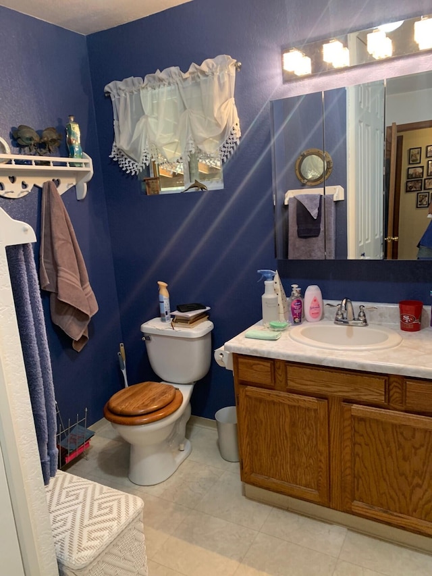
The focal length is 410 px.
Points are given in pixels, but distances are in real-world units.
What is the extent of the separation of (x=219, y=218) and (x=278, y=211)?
37 centimetres

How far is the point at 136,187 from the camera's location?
258 centimetres

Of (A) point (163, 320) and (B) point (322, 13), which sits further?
(A) point (163, 320)

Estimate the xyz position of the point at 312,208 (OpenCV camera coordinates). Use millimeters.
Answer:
(471, -388, 2010)

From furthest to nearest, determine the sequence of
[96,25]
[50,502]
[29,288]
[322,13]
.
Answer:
[96,25], [322,13], [50,502], [29,288]

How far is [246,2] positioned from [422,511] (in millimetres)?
2384

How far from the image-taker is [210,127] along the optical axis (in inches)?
87.6

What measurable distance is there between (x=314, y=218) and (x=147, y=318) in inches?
51.5

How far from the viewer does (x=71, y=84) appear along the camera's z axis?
2.43 metres

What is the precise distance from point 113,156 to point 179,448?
1.82 m

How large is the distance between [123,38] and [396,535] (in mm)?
2852

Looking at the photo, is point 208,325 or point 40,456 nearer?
point 40,456

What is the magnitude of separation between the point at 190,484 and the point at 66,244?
1.46 meters

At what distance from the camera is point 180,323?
2375 millimetres

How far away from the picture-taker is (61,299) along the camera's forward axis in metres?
2.27

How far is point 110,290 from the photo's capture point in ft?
9.16

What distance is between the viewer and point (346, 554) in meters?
1.68

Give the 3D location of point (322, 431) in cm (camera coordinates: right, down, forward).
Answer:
(44, 60, 172)

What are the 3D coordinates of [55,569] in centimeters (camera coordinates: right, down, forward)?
(-44, 77, 114)

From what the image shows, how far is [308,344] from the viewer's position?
1.75 metres

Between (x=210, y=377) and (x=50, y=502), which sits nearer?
(x=50, y=502)

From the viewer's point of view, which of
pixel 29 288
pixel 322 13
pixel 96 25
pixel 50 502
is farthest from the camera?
pixel 96 25

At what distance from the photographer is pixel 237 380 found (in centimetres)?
188
